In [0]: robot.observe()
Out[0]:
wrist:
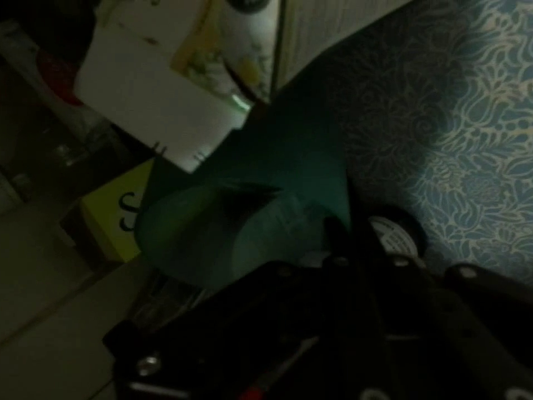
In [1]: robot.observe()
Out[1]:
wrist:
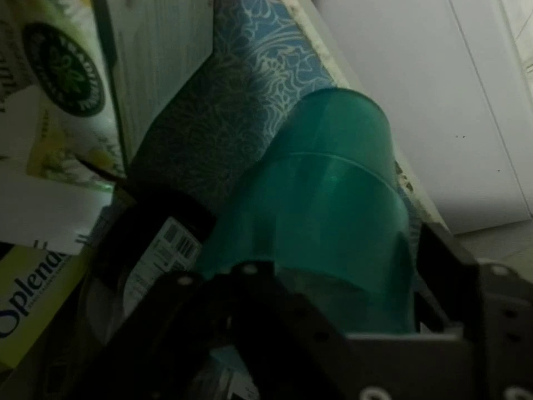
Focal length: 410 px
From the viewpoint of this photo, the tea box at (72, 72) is 131 mm away.
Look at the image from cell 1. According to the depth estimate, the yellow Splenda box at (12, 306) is 254 mm from the camera.
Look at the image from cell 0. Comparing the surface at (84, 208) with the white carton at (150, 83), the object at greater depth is the surface at (84, 208).
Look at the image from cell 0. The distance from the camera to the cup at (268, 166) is 147 mm.
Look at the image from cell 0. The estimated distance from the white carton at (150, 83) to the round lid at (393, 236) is 182 mm.
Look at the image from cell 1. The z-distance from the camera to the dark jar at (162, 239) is 294 mm.
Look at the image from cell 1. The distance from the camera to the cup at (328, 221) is 143 mm.
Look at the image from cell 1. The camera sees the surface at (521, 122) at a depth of 315 mm.
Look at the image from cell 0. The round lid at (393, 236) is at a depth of 256 mm.
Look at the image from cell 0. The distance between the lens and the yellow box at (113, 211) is 254 mm.
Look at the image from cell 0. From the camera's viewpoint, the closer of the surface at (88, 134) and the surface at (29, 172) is the surface at (88, 134).
